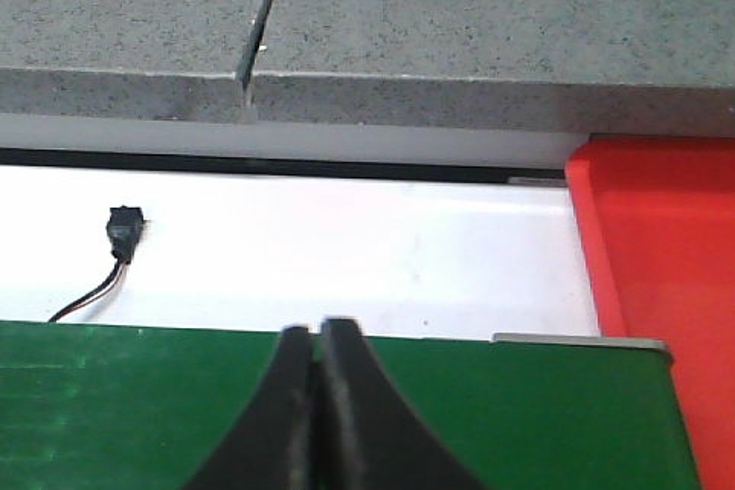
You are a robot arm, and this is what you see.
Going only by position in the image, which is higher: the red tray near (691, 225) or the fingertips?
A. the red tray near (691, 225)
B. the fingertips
A
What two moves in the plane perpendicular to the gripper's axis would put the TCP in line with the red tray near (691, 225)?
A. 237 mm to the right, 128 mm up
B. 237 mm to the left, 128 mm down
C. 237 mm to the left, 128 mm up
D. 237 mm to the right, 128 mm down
D
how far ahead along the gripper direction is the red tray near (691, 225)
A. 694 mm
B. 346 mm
B
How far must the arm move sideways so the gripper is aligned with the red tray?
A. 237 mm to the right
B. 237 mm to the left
A
